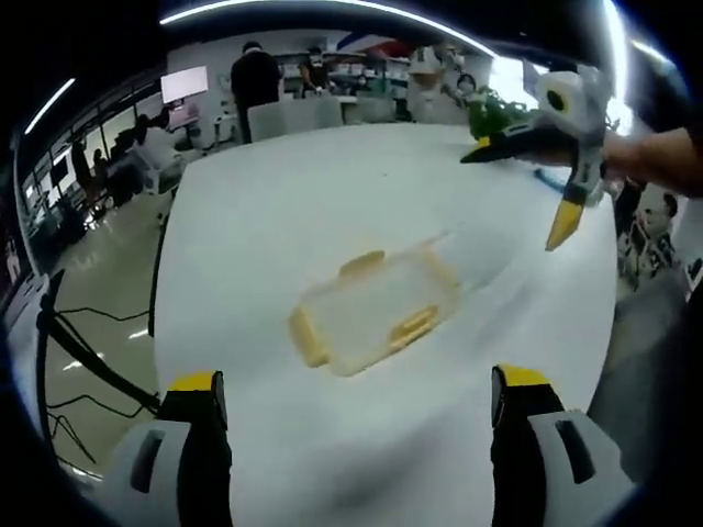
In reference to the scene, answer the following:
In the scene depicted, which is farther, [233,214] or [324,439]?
[233,214]

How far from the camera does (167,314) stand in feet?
0.763

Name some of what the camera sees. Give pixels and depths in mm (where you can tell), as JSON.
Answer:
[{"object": "green plant", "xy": [504, 111], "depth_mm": 564}, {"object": "white table", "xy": [308, 188], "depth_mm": 475}, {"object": "clear plastic container", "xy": [372, 307]}]

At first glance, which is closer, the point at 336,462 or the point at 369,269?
the point at 336,462

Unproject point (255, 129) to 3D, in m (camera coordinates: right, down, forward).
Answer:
(-0.436, -0.570, 0.797)

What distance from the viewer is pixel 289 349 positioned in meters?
0.220

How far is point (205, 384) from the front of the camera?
0.076m

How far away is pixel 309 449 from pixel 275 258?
248mm

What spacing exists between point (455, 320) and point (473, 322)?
25 mm

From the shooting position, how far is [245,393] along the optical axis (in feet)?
0.592

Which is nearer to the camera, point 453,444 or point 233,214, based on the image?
point 453,444

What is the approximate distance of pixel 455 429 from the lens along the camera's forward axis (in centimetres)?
15.9

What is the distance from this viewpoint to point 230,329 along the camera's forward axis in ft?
0.755

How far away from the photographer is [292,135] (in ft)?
2.881

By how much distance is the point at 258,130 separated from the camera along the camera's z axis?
0.805m

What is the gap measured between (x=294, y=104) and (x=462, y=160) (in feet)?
2.970

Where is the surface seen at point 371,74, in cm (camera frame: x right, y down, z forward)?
(26.4, -374.6, 347.5)

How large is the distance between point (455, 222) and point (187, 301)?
451 millimetres
